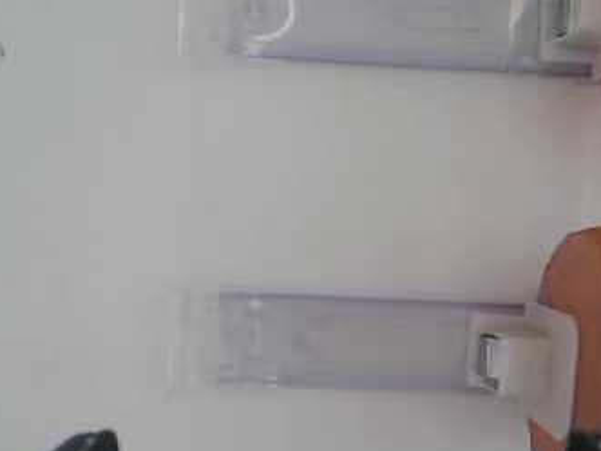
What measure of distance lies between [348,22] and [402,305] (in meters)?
0.102

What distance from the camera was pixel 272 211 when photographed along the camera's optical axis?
1.036ft

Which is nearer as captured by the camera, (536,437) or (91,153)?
(536,437)

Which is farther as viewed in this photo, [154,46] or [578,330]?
[154,46]

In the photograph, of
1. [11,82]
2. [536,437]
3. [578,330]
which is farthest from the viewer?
[11,82]

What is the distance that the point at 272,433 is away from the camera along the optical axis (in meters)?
0.318

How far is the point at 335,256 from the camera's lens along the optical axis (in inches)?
12.46

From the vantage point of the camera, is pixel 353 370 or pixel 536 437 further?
pixel 353 370

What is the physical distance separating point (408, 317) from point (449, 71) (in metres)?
0.089

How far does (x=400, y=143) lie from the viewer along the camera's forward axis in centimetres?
31.6

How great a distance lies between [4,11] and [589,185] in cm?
21.3

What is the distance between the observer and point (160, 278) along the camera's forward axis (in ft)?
1.036

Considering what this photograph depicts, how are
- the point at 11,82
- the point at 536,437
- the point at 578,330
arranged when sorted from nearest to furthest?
the point at 578,330
the point at 536,437
the point at 11,82

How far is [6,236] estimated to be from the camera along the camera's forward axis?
1.032 ft

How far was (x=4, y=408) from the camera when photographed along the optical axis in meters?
0.316

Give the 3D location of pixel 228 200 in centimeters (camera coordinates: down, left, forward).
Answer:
(-0.9, 2.5, 31.5)

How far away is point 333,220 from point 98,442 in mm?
210

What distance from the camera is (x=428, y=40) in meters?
0.316

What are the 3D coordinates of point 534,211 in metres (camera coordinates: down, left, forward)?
(-0.005, -0.085, 0.317)

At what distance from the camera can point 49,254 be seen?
1.033ft

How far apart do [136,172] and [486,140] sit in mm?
124

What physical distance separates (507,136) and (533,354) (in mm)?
83

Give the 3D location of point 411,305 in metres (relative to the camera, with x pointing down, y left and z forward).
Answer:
(0.029, -0.040, 0.316)
